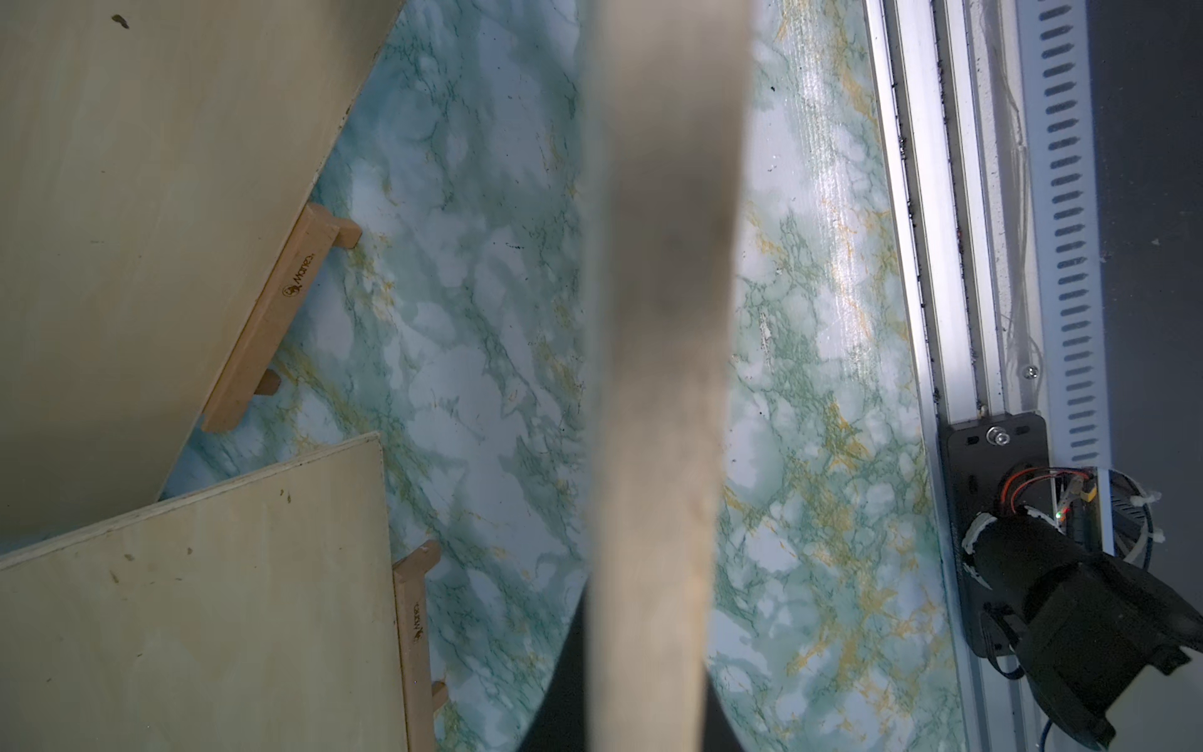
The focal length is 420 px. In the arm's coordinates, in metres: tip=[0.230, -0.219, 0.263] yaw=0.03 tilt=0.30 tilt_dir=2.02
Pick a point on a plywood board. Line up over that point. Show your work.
Plywood board: at (198, 625)
Going straight down, the gripper lands at: (660, 358)
Error right in the image ≈ -0.231 m
Error up in the image ≈ -0.101 m
Image right, in the arm's axes = (cos(yaw), sin(yaw)) = (cos(0.03), sin(0.03)) = (1.000, 0.030)
Image up, in the arm's axes = (-sin(yaw), cos(yaw)) = (-0.030, 1.000)
Move = error right · image right + error up · image up = -0.231 · (1.000, 0.030) + (-0.101) · (-0.030, 1.000) = (-0.228, -0.108) m
Target = tip + move = (0.230, -0.219) + (-0.228, -0.108) = (0.002, -0.327) m
Distance to move = √((-0.228)² + (-0.108)²) = 0.252 m
Lined up before moving (within 0.02 m)? 0.252 ≥ 0.02, so no
